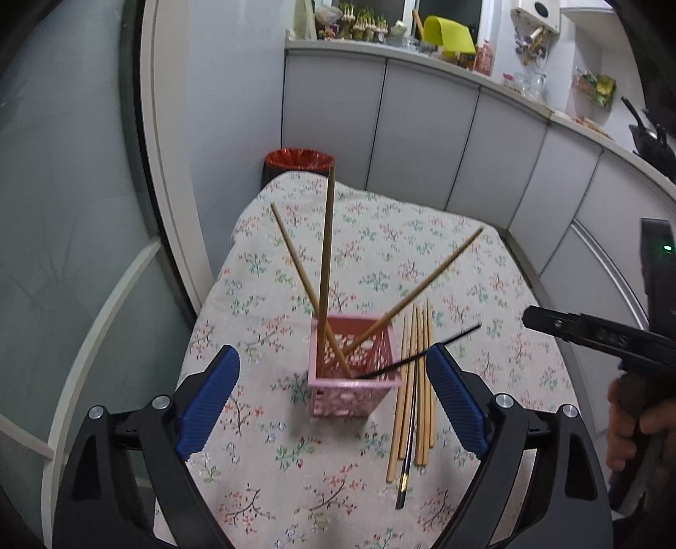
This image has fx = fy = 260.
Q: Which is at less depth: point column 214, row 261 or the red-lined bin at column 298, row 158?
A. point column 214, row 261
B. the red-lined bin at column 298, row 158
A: A
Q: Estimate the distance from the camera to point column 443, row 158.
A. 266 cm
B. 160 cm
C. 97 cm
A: C
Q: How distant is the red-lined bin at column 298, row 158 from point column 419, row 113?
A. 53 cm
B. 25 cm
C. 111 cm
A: A
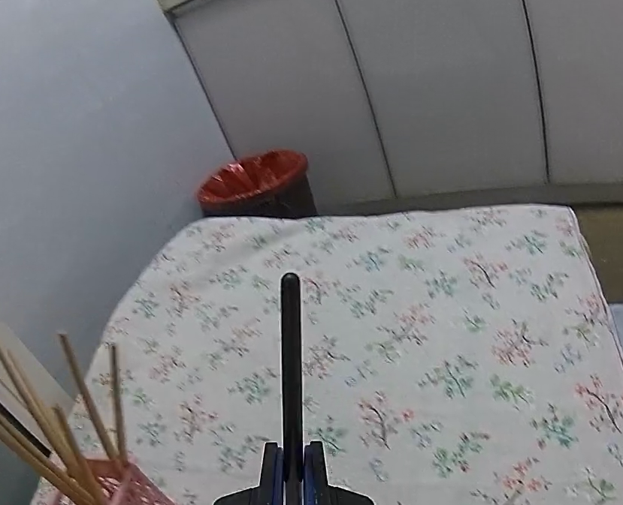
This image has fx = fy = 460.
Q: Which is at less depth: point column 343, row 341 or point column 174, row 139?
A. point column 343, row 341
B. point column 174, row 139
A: A
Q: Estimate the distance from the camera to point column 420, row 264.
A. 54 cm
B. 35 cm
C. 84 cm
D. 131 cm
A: A
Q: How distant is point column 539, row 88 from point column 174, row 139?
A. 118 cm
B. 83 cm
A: B
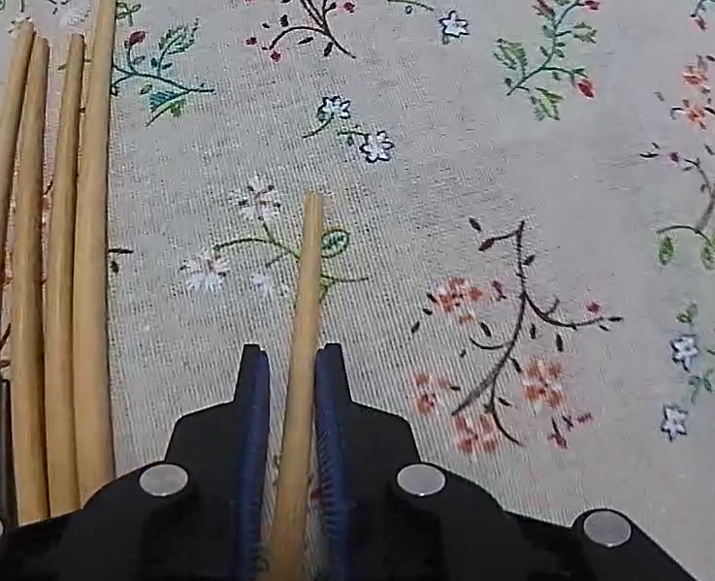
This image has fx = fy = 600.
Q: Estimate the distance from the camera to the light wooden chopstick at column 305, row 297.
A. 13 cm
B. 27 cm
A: A
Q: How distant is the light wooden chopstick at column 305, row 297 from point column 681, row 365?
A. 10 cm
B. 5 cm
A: A
